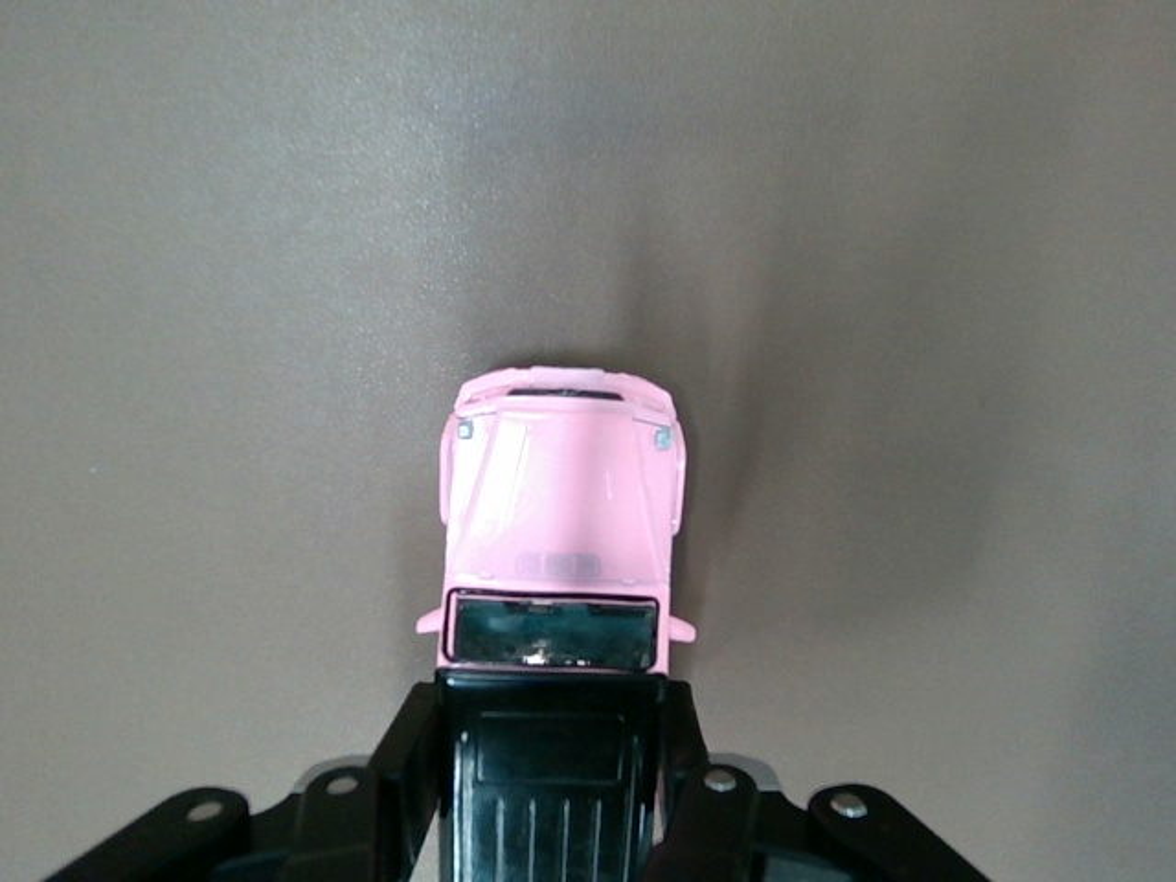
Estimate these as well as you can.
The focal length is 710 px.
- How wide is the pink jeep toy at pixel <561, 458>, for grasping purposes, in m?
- Looks like 0.048 meters.
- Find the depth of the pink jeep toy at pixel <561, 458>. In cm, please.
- About 13.9 centimeters.
